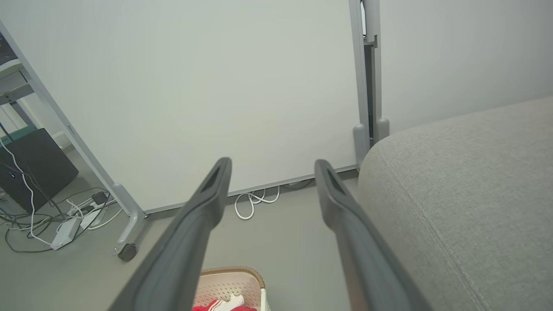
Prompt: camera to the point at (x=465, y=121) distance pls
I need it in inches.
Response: 14.9 inches

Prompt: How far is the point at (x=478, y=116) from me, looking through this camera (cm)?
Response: 38.2 centimetres

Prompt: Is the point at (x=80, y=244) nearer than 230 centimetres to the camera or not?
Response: yes

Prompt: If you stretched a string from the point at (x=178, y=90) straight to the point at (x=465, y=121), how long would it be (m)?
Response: 0.717 metres

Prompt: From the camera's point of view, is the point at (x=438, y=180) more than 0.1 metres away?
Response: yes

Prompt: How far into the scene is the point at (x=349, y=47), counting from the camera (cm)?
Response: 58.8 centimetres

